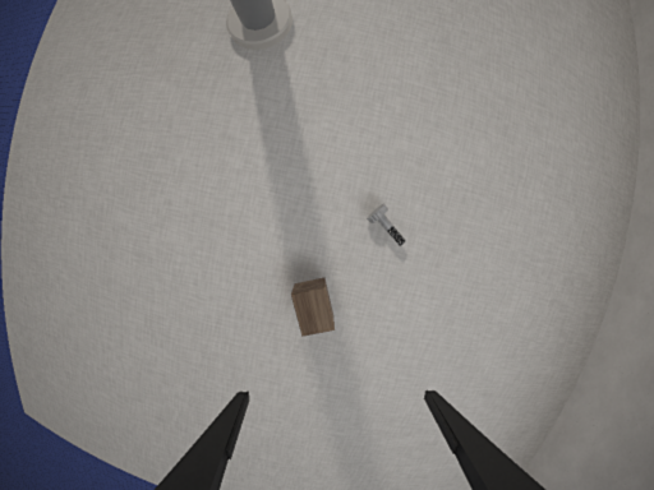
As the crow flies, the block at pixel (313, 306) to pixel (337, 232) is 10.0 centimetres.
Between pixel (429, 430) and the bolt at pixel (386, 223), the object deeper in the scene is pixel (429, 430).
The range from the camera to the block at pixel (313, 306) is 37.2 centimetres.
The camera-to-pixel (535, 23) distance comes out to 36.2 centimetres.
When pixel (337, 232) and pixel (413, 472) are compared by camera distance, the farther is pixel (413, 472).
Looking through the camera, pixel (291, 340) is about 43.1 centimetres away.
